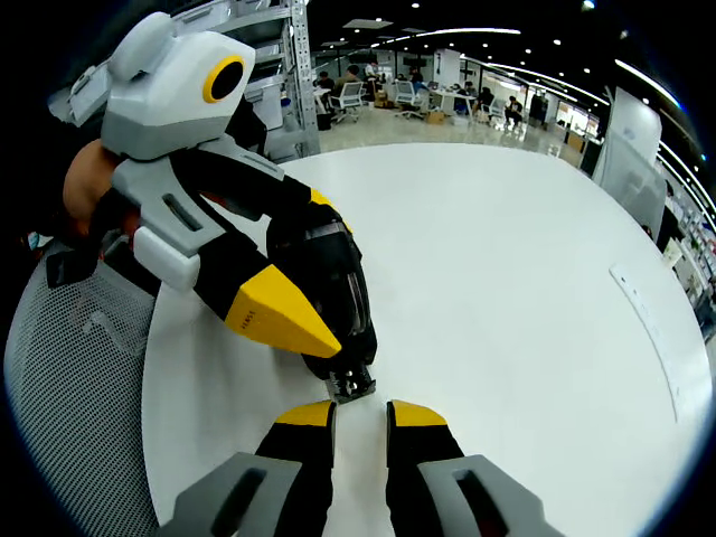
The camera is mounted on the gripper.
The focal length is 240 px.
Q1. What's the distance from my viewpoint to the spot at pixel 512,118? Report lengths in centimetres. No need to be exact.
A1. 323 centimetres

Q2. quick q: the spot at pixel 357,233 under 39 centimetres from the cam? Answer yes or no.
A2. Yes

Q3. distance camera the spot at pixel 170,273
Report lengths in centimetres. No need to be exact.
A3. 7 centimetres

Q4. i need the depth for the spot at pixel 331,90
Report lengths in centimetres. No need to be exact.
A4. 326 centimetres

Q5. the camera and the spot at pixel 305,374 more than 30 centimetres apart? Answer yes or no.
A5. No

